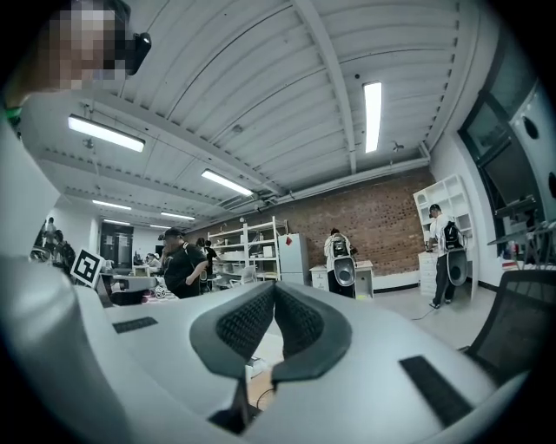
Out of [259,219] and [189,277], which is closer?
[189,277]

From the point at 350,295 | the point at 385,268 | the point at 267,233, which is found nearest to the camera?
the point at 350,295

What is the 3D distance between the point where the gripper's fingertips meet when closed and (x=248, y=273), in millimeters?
3256

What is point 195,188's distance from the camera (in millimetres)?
3196

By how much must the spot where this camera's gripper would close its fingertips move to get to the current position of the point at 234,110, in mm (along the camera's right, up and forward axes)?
(-526, 1458, 1271)

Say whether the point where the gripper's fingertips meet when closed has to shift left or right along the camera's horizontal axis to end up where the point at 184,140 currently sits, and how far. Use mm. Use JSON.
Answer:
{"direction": "left", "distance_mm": 1271}

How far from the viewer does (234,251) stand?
12.581 feet

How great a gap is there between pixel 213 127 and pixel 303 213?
111.01 inches

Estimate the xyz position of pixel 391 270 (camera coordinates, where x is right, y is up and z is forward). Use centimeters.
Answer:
(251.7, -112.4, 218.5)

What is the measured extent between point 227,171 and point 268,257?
2.216 meters

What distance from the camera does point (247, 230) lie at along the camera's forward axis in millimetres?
3656

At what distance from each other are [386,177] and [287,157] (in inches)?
94.16

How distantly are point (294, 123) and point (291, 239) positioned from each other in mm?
2240

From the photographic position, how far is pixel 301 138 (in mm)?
1963

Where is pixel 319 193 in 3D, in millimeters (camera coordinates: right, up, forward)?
(1146, 644, 3284)

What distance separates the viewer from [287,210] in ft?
12.407

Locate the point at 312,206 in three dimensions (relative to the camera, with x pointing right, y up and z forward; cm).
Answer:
(98.3, 31.0, 339.4)

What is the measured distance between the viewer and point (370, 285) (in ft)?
6.799

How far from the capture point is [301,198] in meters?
3.453

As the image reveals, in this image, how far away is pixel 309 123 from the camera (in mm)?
1673

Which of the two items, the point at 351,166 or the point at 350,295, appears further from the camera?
the point at 351,166

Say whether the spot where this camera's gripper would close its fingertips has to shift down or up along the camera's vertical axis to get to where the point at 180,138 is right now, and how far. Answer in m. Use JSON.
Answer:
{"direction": "up", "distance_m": 1.165}

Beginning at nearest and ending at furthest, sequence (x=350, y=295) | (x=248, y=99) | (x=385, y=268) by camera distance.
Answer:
(x=248, y=99) → (x=350, y=295) → (x=385, y=268)

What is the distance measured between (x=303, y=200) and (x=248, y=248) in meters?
2.027

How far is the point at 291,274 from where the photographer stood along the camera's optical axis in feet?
9.065

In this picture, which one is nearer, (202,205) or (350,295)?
(350,295)

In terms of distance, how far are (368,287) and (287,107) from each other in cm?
345.8
